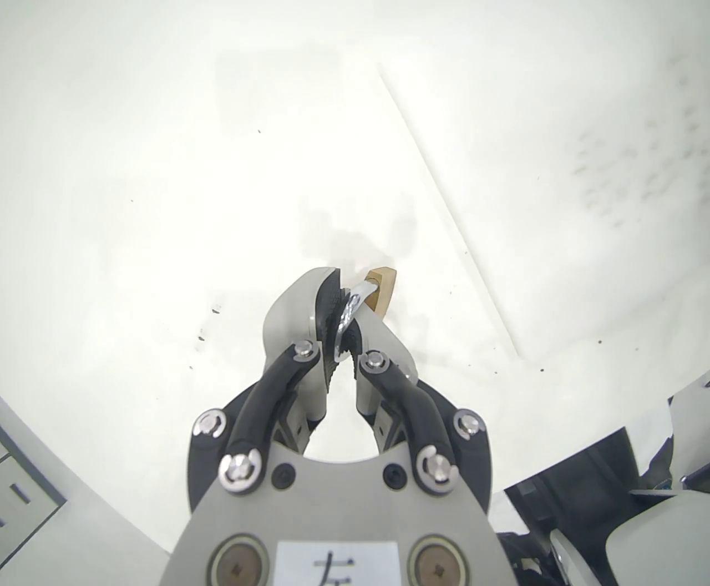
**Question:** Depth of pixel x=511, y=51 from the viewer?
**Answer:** approx. 0.13 m

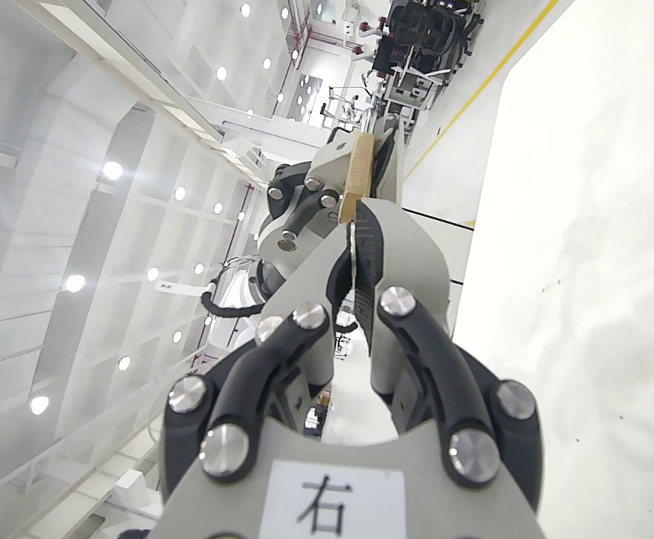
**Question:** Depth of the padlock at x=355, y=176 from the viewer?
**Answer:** approx. 0.14 m

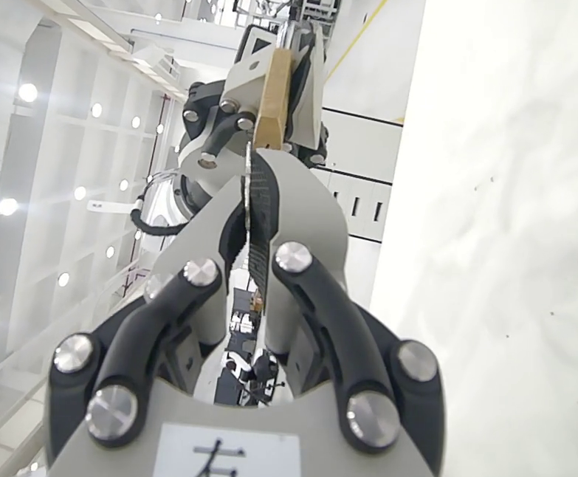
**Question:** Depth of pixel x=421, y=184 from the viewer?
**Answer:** approx. 0.46 m

